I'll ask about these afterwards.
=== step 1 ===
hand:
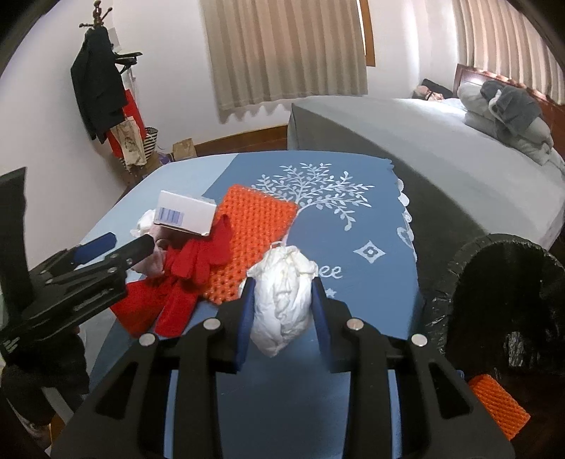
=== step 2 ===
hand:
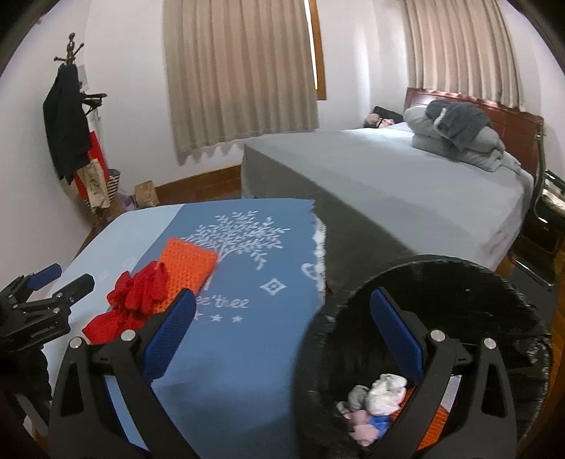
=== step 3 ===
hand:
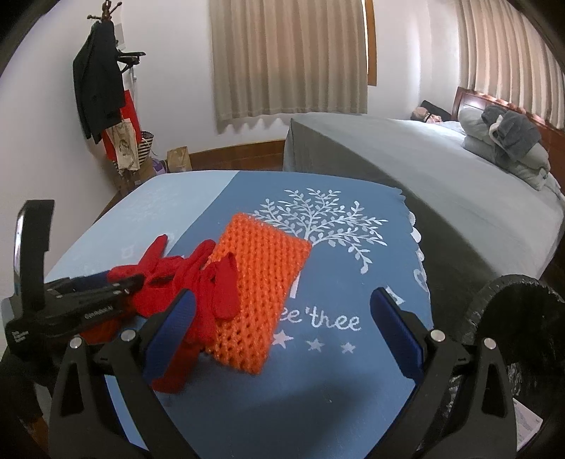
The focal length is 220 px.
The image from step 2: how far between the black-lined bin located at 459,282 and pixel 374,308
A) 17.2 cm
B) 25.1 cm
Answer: B
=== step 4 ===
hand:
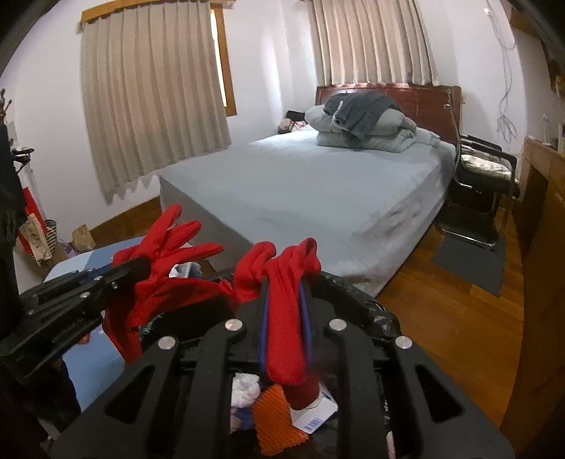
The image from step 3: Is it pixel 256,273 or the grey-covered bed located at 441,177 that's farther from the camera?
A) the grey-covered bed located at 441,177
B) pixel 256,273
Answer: A
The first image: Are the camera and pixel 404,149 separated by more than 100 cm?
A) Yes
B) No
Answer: B
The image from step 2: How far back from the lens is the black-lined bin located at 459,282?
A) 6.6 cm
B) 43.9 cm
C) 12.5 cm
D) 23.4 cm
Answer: D
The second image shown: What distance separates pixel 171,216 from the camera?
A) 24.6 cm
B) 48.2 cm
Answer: B
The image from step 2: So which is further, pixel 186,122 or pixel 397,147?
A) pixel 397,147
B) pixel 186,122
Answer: B
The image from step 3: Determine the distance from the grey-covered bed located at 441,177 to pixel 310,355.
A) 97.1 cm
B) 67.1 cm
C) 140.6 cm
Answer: B
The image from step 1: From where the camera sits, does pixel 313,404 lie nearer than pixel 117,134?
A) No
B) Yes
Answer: B
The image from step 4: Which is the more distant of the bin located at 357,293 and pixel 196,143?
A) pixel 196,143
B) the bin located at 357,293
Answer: A
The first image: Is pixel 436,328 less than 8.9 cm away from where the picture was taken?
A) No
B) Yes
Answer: A
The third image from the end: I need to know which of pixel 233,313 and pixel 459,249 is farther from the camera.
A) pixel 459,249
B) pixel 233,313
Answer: A
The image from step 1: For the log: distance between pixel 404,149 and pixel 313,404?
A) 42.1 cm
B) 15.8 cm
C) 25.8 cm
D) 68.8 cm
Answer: D
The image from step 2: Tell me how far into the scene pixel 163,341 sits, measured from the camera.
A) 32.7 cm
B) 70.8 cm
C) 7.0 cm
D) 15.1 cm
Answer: C
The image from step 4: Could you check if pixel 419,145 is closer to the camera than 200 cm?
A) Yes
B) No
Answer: A
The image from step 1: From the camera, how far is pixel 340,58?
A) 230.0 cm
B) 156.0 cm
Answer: B
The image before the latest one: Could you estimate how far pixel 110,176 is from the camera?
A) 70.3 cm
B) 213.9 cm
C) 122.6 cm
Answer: C
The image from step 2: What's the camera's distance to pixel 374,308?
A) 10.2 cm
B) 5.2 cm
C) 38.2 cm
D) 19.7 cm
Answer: A
